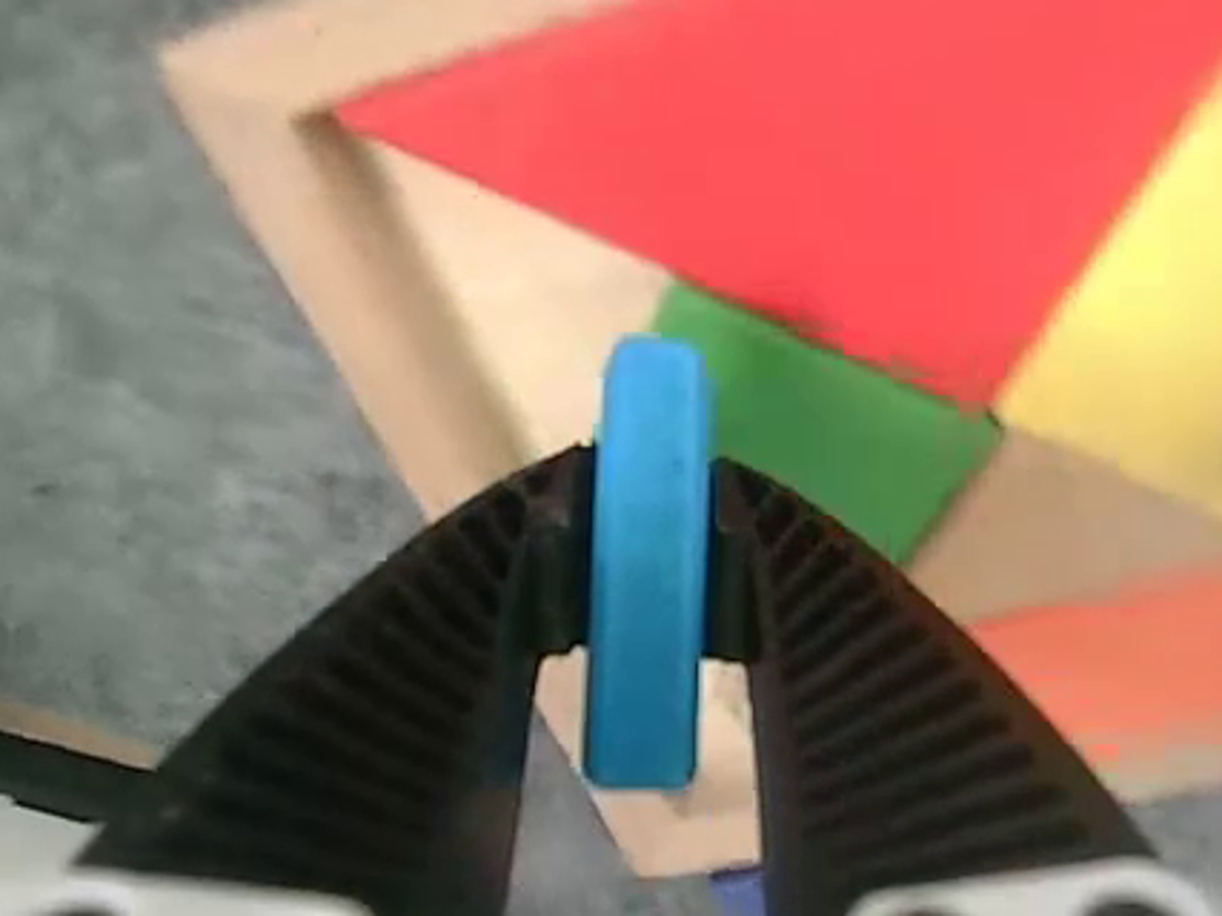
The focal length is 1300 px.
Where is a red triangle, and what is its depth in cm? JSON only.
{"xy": [882, 130], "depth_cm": 12.6}
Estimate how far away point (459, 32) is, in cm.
12.1
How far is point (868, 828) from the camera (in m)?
0.083
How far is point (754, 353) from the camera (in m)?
0.139
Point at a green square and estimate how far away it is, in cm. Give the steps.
Pixel: (868, 445)
Edge pixels: (658, 310), (951, 495)
Size in the image = sqrt((951 - 658)^2 + (495 - 310)^2) = 347 px
Physical size: about 3.9 cm
Distance = focal length * physical size / size in the image = 1300 * 3.9 / 347 = 14.6 cm
